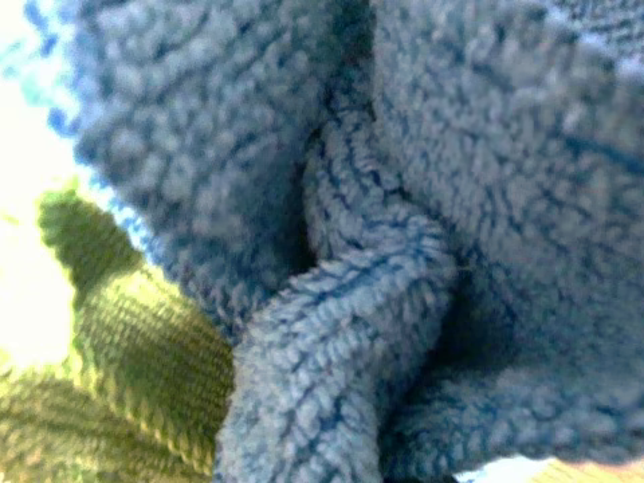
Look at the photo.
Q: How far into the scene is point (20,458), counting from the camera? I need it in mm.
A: 140 mm
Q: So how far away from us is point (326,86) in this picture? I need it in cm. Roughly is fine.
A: 9 cm
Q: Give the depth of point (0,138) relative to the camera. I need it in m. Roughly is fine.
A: 0.14 m
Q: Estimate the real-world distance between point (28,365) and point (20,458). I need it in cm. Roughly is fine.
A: 3 cm
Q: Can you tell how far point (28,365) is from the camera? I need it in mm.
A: 139 mm
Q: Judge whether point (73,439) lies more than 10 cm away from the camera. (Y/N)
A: Y
